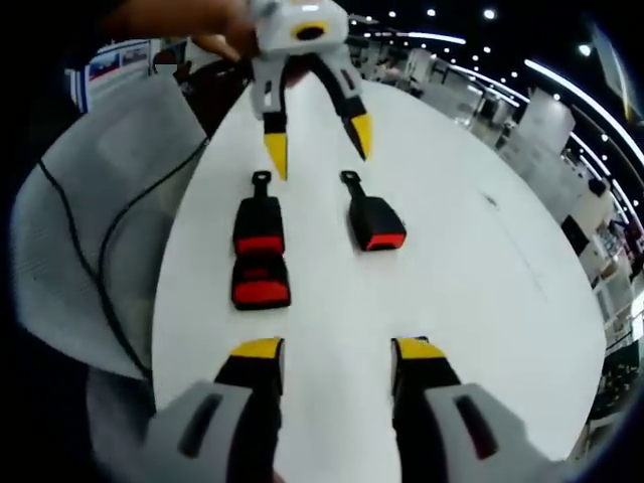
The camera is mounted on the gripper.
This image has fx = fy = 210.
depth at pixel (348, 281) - 21.3 cm.
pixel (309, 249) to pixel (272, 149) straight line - 11.1 cm.
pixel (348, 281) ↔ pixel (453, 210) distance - 25.4 cm.
